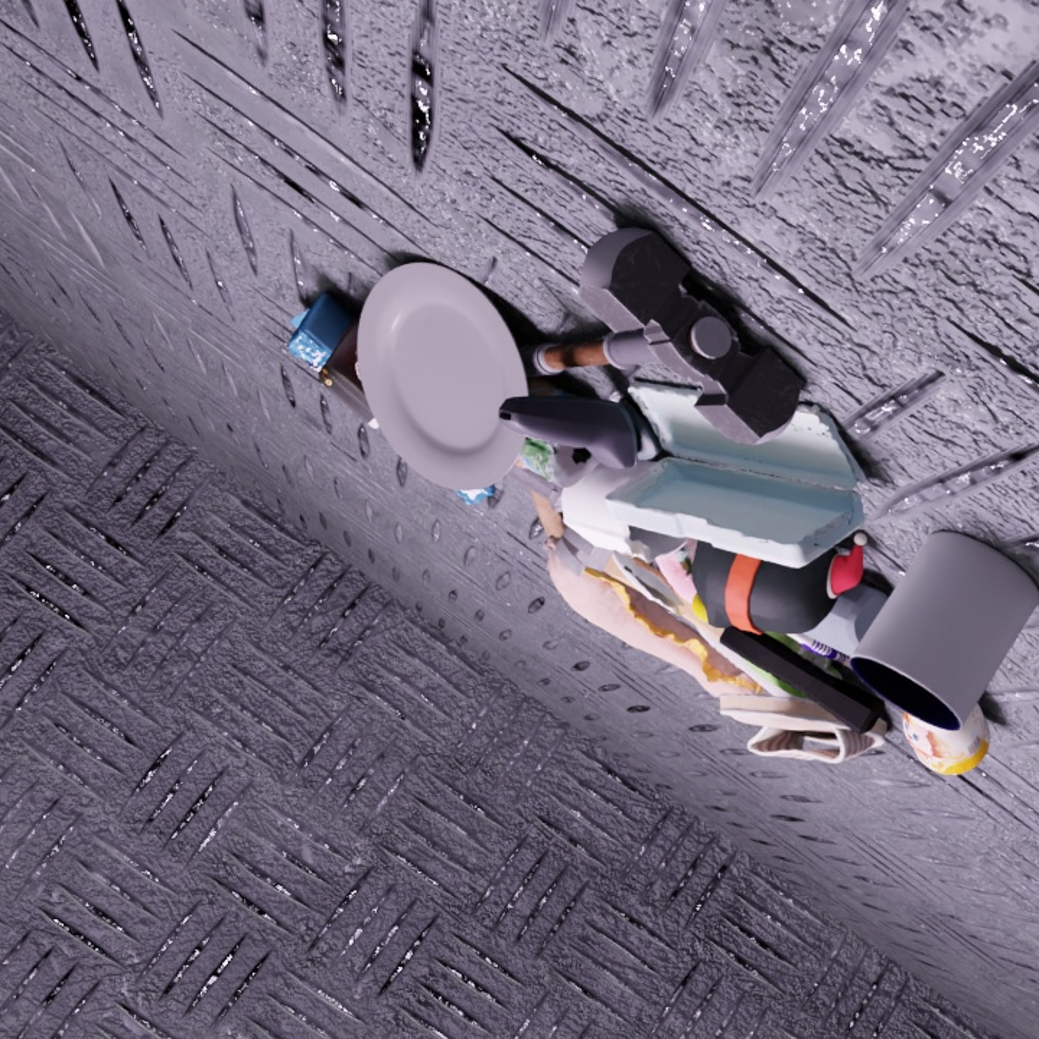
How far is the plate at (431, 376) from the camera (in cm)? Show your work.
Opposite edges: (441, 265), (441, 487)
Physical size across the line of sight ≈ 17.0 cm
Size in the image = 487 - 265 = 222 px
Focal length ≈ 1320 px
Distance = focal length * physical size / size in the image = 1320 * 17.0 / 222 = 101.1 cm
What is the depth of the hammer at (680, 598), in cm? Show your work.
Opposite edges: (566, 528), (859, 733)
Physical size across the line of sight ≈ 31.7 cm
Size in the image = sqrt((859 - 566)^2 + (733 - 528)^2) = 358 px
Distance = focal length * physical size / size in the image = 1320 * 31.7 / 358 = 116.9 cm
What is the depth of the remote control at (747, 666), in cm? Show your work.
Opposite edges: (701, 624), (789, 696)
Physical size across the line of sight ≈ 11.3 cm
Size in the image = sqrt((789 - 701)^2 + (696 - 624)^2) = 114 px
Distance = focal length * physical size / size in the image = 1320 * 11.3 / 114 = 130.8 cm
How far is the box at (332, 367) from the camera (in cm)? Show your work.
Opposite edges: (308, 304), (474, 507)
Physical size across the line of sight ≈ 25.1 cm
Size in the image = sqrt((474 - 308)^2 + (507 - 304)^2) = 262 px
Distance = focal length * physical size / size in the image = 1320 * 25.1 / 262 = 126.5 cm
